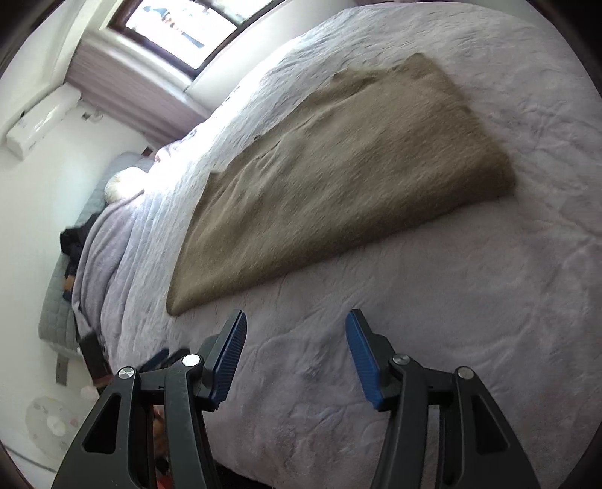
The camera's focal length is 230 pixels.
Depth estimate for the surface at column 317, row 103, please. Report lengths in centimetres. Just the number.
25.9

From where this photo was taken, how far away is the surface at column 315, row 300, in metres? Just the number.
0.142

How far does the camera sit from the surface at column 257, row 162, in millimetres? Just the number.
294

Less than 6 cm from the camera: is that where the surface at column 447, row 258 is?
No.

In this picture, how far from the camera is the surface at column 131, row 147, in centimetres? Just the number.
165.0

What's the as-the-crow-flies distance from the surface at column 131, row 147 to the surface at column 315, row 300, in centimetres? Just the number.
245.6

